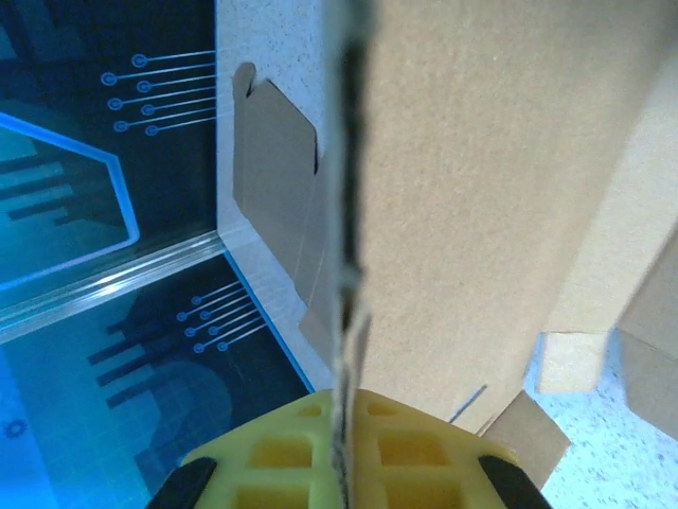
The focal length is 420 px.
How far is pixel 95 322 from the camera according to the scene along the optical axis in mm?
758

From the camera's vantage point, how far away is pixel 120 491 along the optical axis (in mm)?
637

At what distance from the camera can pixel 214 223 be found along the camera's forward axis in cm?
86.2

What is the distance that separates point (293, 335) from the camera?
0.697 meters

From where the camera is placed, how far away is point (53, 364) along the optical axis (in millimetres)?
706

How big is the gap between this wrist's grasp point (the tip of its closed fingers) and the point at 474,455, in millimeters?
36

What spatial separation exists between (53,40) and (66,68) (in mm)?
33

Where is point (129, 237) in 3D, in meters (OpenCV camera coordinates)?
(-0.381, -0.039, 0.746)

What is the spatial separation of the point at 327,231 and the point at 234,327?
0.460m

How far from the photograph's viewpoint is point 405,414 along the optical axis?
7.8 centimetres

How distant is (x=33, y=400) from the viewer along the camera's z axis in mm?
673

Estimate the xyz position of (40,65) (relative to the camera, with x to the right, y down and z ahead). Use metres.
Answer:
(-0.326, -0.210, 0.446)

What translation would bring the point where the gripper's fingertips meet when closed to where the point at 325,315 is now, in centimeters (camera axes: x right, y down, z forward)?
(-2.0, 3.6, 42.2)

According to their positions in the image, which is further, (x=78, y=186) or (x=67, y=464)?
(x=67, y=464)

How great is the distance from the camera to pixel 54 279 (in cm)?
71.8

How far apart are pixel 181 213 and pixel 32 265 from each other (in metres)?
0.250

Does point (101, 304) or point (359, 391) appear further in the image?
point (101, 304)

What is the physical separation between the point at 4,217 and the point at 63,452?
1.214 ft

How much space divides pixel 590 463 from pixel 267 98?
433mm

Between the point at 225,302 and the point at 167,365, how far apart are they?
0.522ft

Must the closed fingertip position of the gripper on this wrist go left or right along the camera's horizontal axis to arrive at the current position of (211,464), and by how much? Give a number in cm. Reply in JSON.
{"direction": "left", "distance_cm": 2.1}

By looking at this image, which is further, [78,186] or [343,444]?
[78,186]

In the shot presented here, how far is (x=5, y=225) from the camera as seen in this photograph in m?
0.580

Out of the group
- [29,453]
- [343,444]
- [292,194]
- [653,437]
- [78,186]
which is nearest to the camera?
[343,444]

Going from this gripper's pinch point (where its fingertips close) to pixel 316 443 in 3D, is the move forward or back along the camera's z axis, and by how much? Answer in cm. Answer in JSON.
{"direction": "back", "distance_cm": 2.4}

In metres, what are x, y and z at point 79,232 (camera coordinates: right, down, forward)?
(-0.423, -0.042, 0.668)

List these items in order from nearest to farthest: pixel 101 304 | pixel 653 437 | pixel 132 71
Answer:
pixel 653 437 < pixel 132 71 < pixel 101 304
